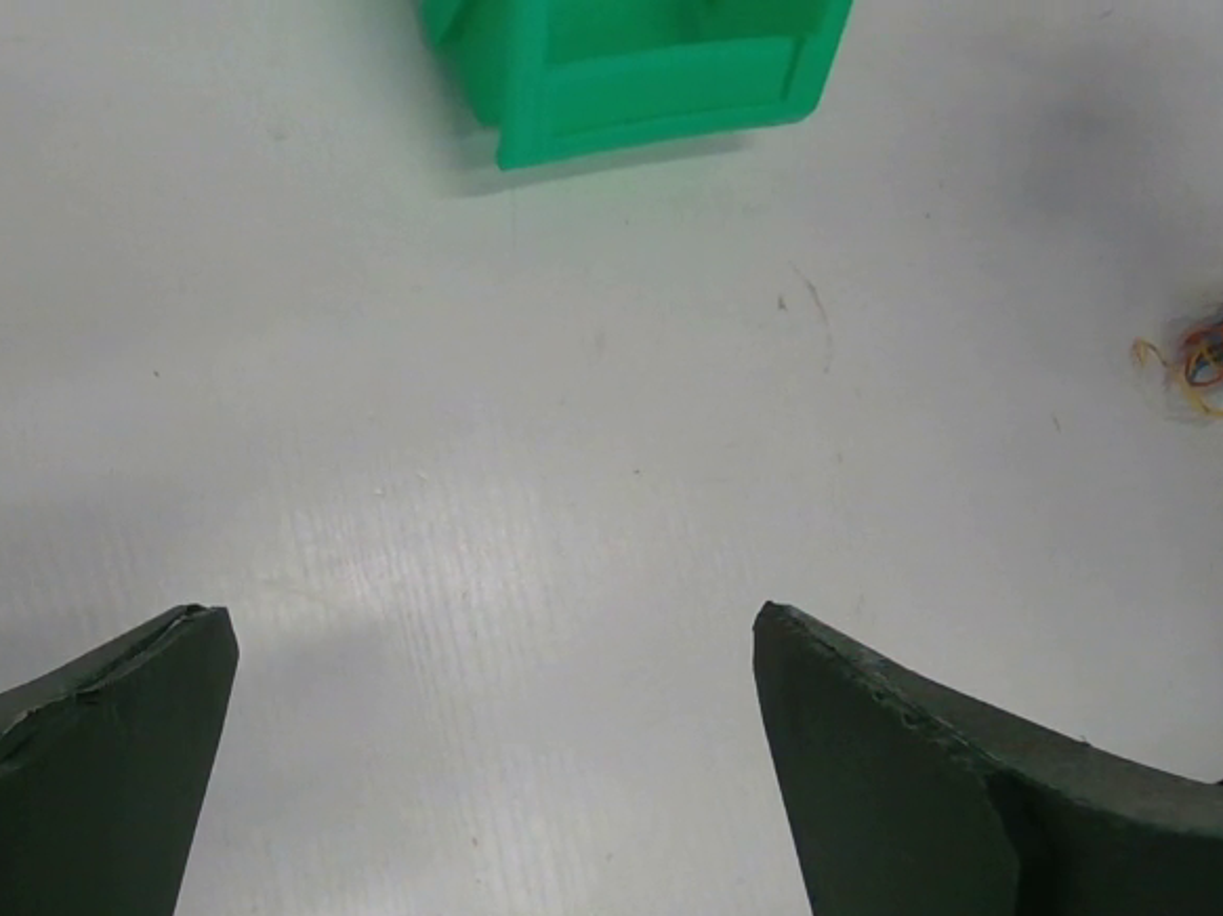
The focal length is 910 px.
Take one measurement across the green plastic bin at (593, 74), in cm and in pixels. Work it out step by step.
Real span ≈ 12.1 cm
Opposite edges: (463, 85), (824, 85)
Span in the image = 824 - 463 = 361 px
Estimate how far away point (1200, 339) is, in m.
0.41
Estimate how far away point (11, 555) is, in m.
0.24
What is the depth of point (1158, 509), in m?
0.39
